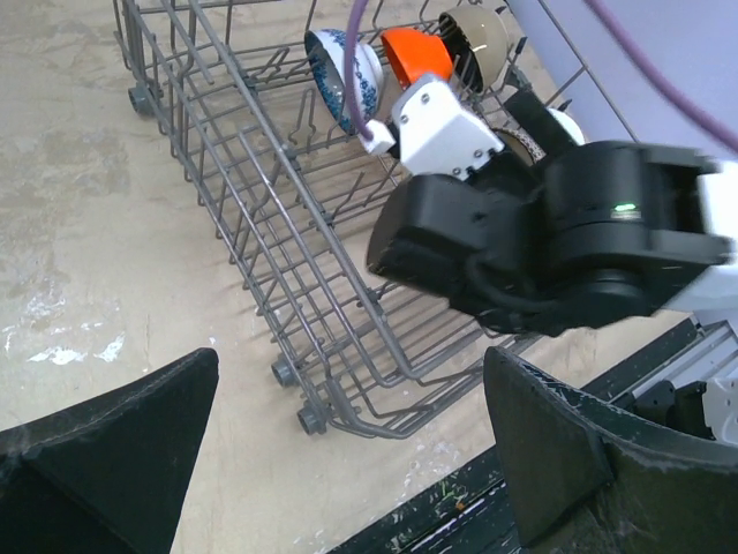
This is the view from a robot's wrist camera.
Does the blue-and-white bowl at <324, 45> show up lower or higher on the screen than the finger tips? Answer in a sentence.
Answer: In the picture, the blue-and-white bowl at <324, 45> appears higher than the finger tips.
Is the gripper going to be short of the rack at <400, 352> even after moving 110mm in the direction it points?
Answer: No
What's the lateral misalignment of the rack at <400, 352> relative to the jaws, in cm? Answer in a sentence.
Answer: The off-center distance of the rack at <400, 352> from the gripper centerline is 2.4cm to the right.
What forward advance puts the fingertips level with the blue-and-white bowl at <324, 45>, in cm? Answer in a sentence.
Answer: The gripper's remaining advance to be level with the blue-and-white bowl at <324, 45> is 39.7cm.
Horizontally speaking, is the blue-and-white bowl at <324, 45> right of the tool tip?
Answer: No
